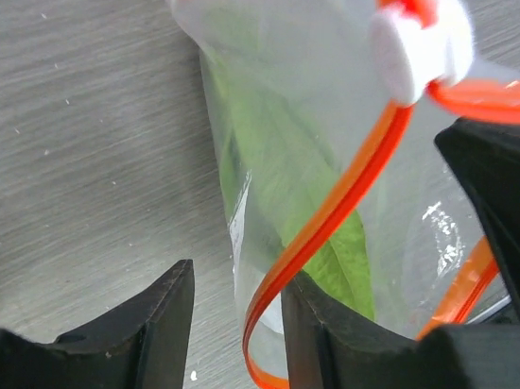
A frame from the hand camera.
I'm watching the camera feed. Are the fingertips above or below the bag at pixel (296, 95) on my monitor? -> below
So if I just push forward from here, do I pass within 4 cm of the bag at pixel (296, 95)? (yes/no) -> no
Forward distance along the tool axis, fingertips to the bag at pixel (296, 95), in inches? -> 9.4
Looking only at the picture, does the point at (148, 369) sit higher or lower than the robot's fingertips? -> lower
